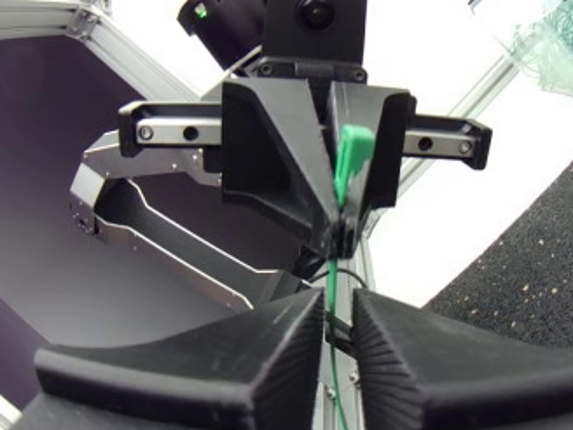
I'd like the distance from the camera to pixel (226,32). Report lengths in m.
0.222

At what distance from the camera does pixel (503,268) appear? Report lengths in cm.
36.9

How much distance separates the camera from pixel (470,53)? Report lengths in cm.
67.6

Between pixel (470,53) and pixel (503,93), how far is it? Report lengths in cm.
11.0

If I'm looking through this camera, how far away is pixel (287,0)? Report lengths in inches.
6.2

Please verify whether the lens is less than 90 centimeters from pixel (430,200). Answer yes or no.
Yes.

